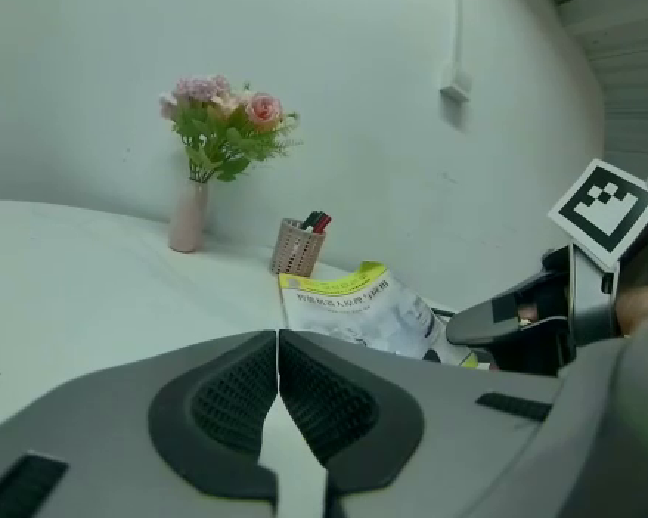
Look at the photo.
Tell me the distance from the camera to the surface at column 391, row 201. Use inches. Roughly is fine. Approx. 23 inches.
Tell me the distance from the camera to the surface at column 176, row 73. Use inches. Roughly is fine. Approx. 12 inches.
Tell me the distance from the camera to the surface at column 136, row 202. Use inches. Roughly is fine. Approx. 15 inches.
Tell me the distance from the camera to the surface at column 442, row 259. Use inches. Roughly is fine. Approx. 28 inches.
